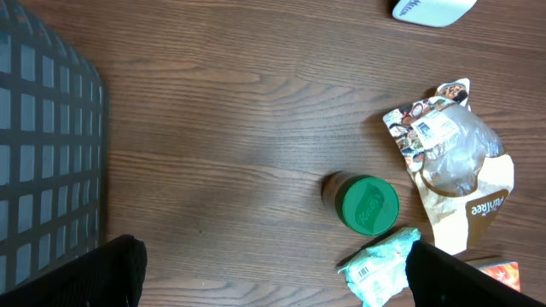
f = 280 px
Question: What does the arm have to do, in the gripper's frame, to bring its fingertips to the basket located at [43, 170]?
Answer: Left: 7.0 inches, down: 1.3 inches, forward: 4.4 inches

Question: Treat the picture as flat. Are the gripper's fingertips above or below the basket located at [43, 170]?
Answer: Below

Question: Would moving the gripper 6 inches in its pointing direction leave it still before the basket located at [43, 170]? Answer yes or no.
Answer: No

